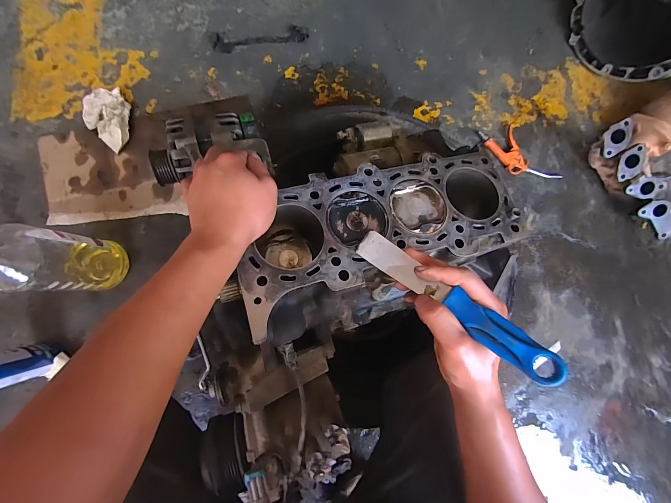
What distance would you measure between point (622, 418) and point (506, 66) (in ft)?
3.120

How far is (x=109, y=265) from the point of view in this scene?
641mm

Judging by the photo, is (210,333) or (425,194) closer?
(425,194)

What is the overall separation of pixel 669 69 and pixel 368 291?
0.925 meters

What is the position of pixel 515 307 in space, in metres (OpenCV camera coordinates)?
(0.448, 0.140, 0.727)

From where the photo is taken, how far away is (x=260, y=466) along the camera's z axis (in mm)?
351

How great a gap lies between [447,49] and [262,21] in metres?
0.496

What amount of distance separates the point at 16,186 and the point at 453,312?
95.9cm

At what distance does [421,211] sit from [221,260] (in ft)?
0.774

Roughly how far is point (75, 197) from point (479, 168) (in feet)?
2.776

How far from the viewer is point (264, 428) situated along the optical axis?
1.237ft

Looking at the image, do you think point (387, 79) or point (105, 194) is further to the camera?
point (387, 79)

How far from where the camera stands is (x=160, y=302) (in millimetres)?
214

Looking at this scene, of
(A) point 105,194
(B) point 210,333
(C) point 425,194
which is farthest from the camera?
(A) point 105,194

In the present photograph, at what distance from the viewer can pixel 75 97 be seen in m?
0.700

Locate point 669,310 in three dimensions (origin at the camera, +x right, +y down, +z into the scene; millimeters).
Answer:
(876, 155, 767)

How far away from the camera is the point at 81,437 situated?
15.9 cm

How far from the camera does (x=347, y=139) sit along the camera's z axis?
528mm

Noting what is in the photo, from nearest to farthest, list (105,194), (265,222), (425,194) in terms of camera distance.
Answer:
(265,222) → (425,194) → (105,194)

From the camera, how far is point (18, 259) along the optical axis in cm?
46.0

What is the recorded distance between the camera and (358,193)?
1.138 feet

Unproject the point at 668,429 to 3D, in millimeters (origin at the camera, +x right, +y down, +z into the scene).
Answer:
(835, 446, 733)

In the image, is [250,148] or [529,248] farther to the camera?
[529,248]
